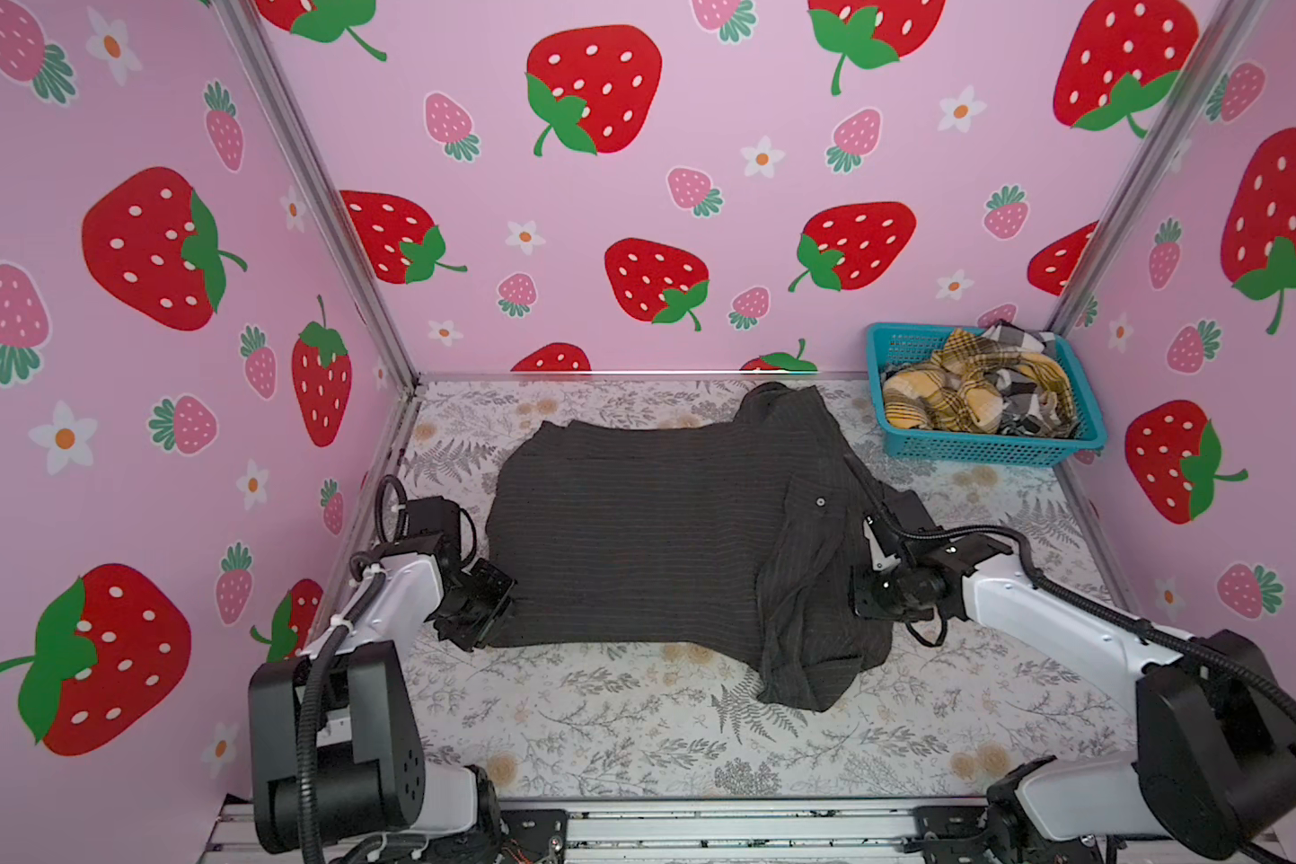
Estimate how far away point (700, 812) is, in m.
0.788
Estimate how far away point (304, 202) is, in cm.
94.9
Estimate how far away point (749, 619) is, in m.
0.914
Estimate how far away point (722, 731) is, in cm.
83.9
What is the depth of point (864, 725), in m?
0.842
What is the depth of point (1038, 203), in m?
1.014
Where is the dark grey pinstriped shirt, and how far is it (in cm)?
(748, 542), 93.2 cm
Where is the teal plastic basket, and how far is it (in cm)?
(887, 344), 119.0 cm
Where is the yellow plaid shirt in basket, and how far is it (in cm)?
(955, 389), 107.8 cm
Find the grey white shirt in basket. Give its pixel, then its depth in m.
(1024, 408), 1.021 m
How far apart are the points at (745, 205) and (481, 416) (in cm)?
58.4
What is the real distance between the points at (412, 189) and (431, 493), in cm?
47.0
